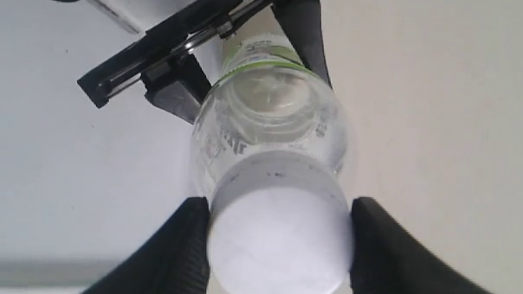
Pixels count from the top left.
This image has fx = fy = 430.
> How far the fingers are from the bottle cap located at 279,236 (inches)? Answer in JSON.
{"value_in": 0.8}
